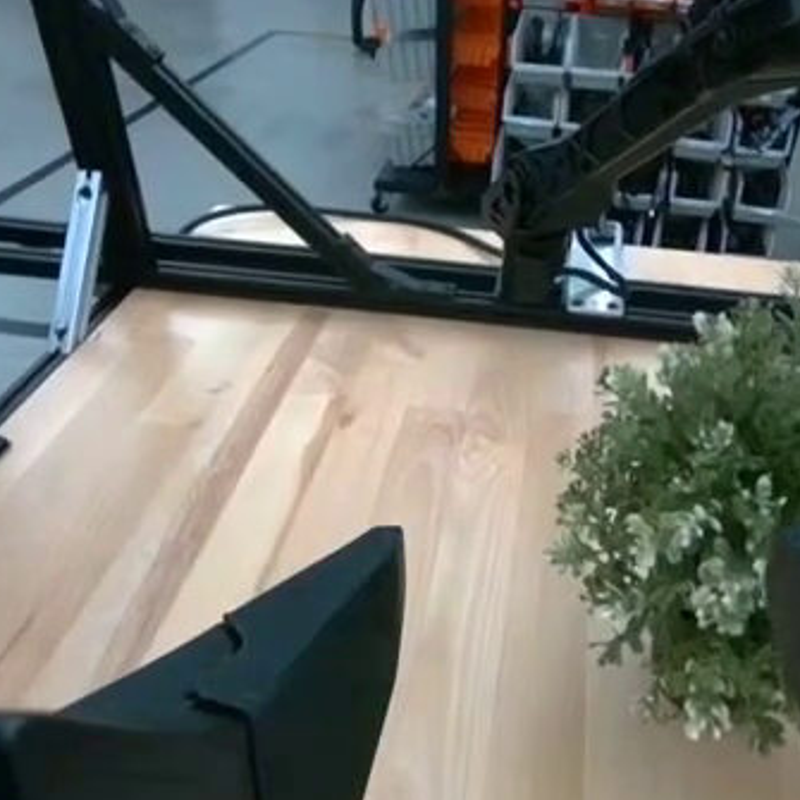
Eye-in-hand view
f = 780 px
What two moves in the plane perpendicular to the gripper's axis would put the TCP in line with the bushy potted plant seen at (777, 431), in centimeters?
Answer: You'd move 8.5 centimeters right and 4.4 centimeters down.
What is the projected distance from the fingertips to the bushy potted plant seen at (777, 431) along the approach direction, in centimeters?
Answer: About 16.4 centimeters, forward only.
